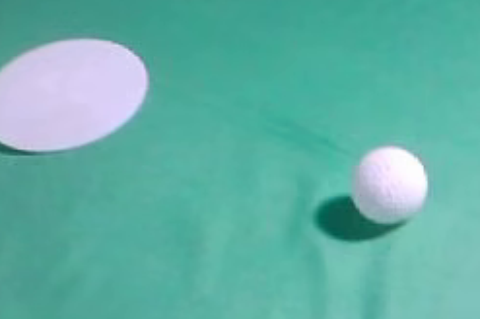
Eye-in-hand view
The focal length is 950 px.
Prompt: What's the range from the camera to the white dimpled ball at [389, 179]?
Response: 0.497 metres

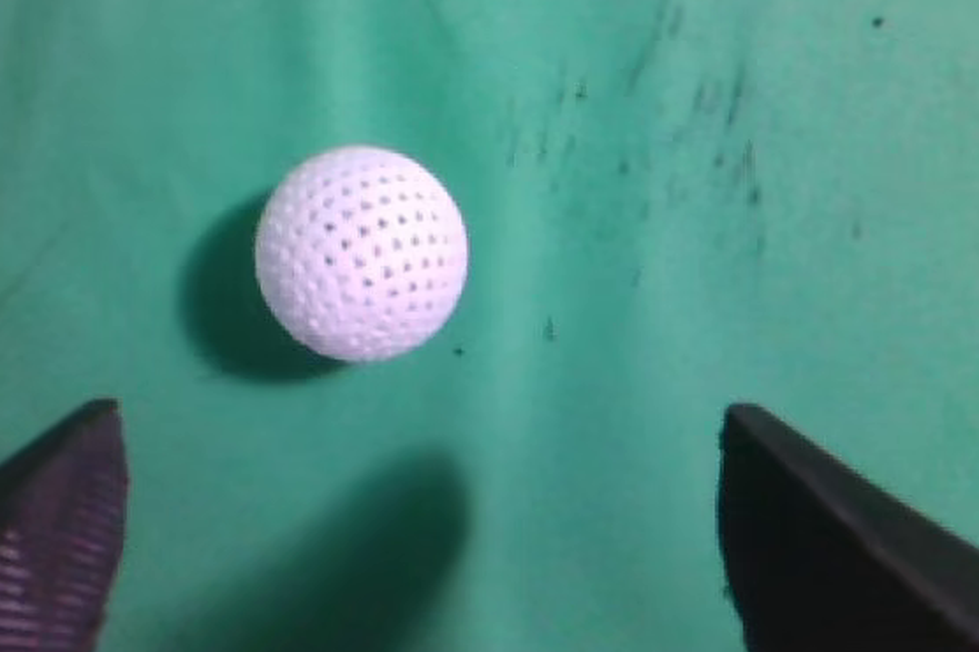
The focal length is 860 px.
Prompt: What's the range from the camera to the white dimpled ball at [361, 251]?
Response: 0.151 metres

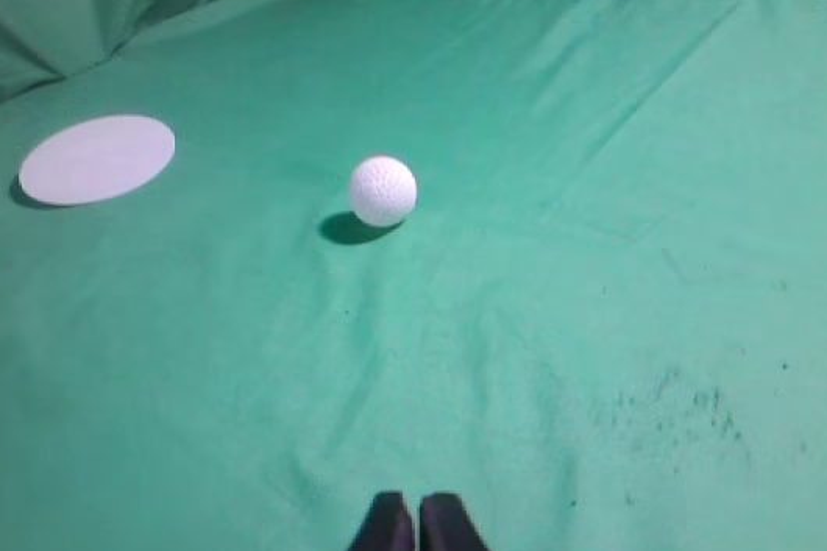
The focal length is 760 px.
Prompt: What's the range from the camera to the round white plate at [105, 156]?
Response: 0.611 metres

